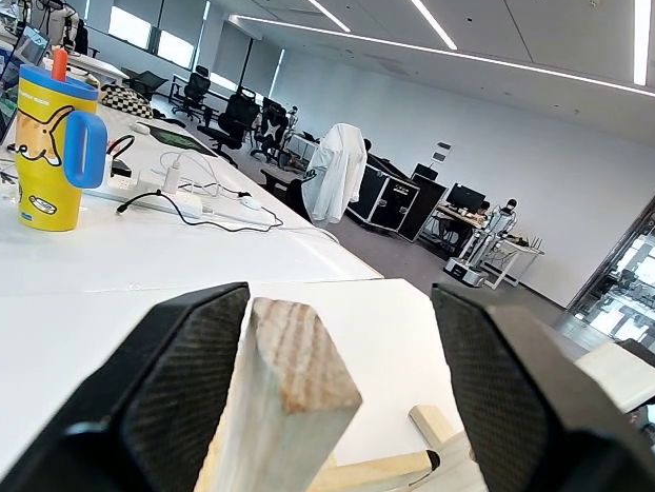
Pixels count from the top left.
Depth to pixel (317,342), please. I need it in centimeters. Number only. 9.3
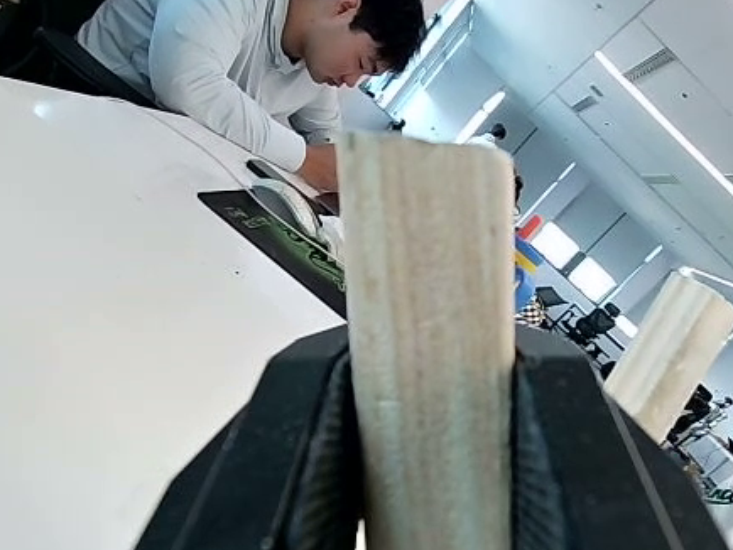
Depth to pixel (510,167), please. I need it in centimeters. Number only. 7.3
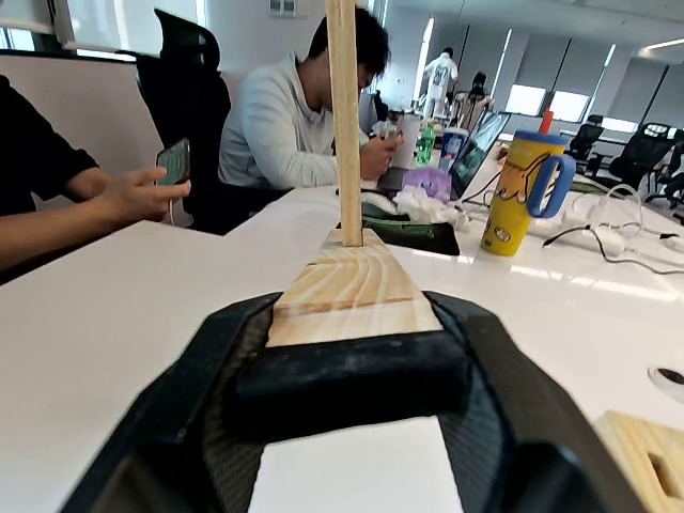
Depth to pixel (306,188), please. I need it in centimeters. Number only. 85.2
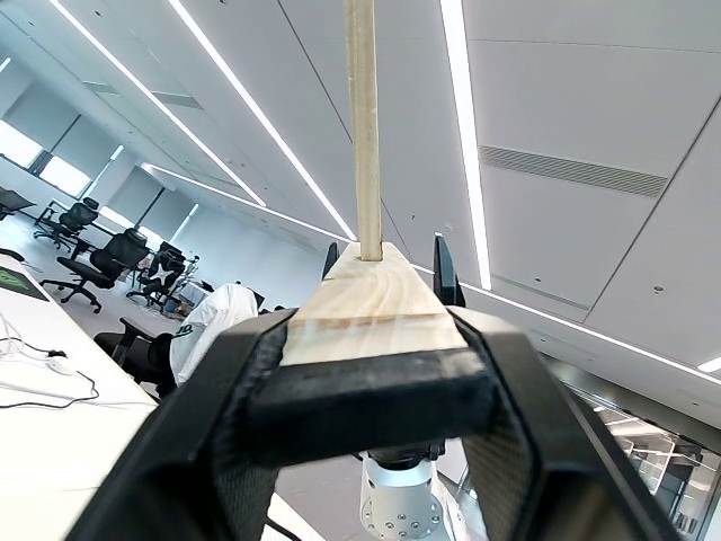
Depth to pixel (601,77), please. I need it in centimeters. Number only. 172.5
